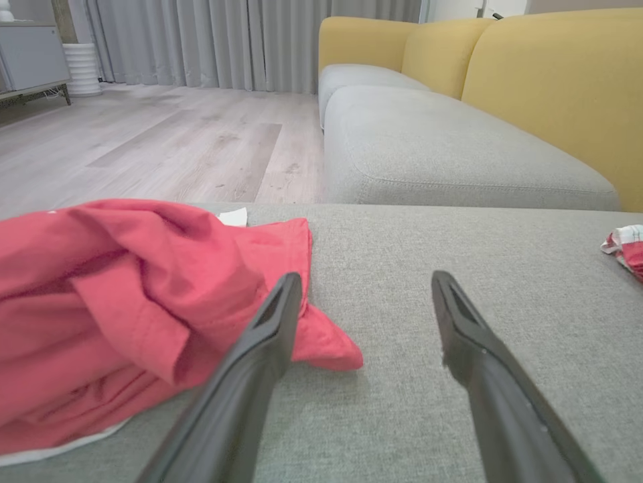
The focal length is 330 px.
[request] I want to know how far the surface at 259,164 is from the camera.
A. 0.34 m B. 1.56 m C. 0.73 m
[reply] B.
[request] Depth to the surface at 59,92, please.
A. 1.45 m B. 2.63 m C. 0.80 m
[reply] B.
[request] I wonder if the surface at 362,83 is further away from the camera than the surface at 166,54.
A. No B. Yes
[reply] A.
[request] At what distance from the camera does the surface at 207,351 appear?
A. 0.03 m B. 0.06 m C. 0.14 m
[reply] C.
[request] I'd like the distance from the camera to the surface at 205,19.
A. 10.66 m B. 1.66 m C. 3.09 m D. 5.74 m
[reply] C.
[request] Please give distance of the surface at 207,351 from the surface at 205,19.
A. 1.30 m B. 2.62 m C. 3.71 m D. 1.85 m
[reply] C.
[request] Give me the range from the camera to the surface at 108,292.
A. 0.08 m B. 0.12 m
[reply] B.
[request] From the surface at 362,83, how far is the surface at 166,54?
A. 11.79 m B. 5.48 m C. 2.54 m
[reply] C.
